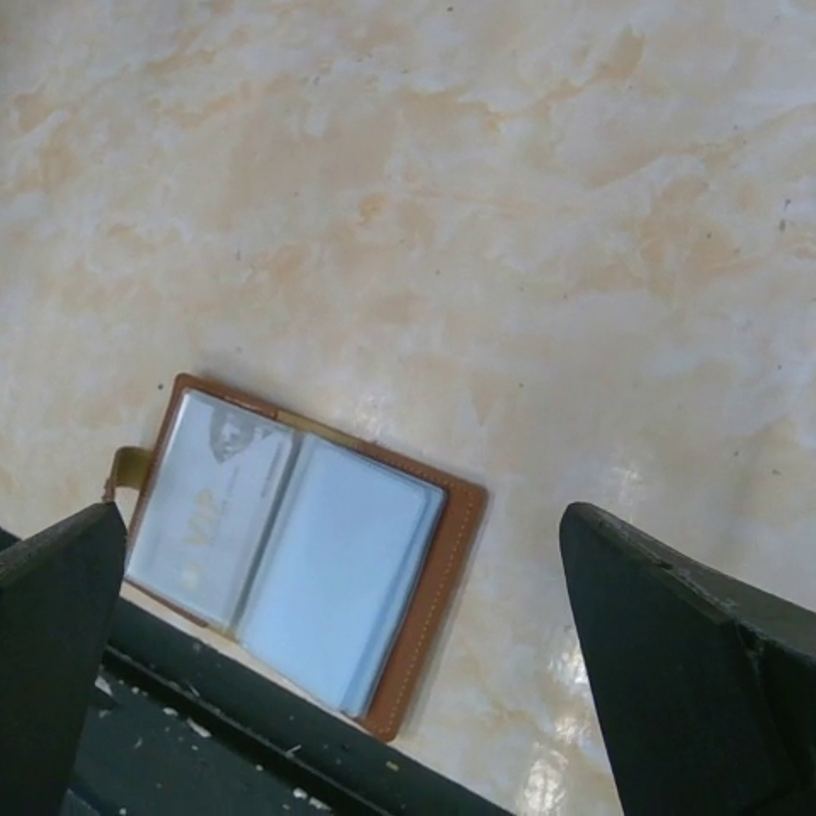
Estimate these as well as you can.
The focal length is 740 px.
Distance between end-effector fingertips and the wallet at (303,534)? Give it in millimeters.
160mm away.
